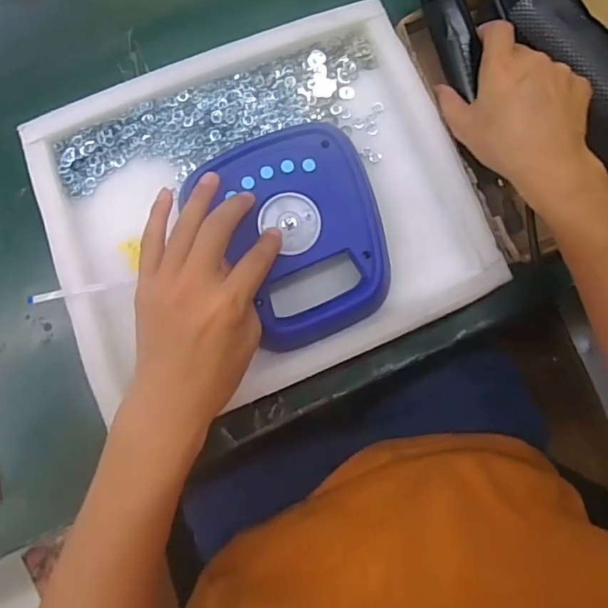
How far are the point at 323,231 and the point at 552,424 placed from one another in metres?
0.701

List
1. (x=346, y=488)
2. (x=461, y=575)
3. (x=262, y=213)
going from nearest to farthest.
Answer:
(x=461, y=575)
(x=262, y=213)
(x=346, y=488)

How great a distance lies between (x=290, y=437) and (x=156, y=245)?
32.2 cm

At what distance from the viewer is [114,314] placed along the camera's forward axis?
47.0cm

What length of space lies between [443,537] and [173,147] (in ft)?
1.232

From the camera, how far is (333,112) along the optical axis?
1.589ft

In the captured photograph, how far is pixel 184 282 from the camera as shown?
383 millimetres

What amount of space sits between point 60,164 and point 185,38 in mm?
183

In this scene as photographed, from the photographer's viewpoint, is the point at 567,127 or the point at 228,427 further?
the point at 228,427

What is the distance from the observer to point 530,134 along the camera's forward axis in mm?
410

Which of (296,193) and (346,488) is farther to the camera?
(346,488)

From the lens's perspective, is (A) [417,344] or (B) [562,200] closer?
(B) [562,200]

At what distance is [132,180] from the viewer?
478 millimetres

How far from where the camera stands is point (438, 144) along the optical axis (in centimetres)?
46.8

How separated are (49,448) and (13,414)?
0.042 meters

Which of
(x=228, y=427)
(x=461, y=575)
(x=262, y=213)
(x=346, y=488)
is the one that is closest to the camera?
(x=461, y=575)

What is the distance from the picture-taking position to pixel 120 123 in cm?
46.2

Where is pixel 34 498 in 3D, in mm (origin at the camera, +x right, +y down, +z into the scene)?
(-223, 150, 487)

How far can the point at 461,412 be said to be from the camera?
67.1 cm

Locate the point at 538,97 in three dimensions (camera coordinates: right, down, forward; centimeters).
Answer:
(18.3, -16.3, 40.4)

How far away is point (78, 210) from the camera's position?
1.538 feet

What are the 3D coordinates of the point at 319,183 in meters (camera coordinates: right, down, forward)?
(0.013, -0.106, 0.448)

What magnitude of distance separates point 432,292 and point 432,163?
11.3cm
